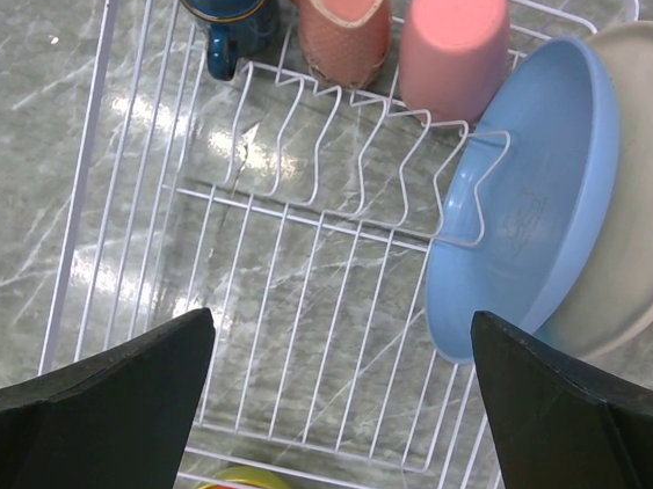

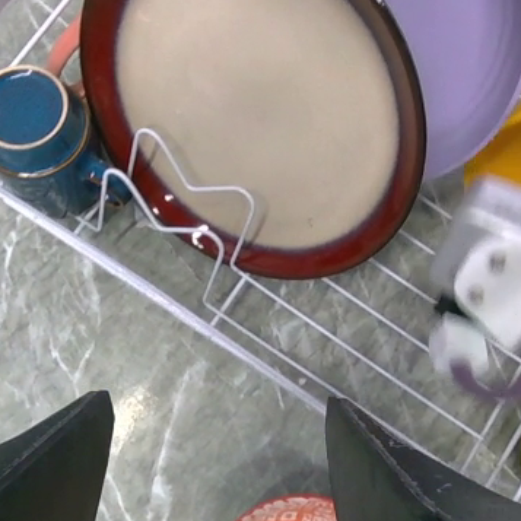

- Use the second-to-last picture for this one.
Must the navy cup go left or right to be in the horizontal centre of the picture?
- Right
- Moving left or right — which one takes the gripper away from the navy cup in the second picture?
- Right
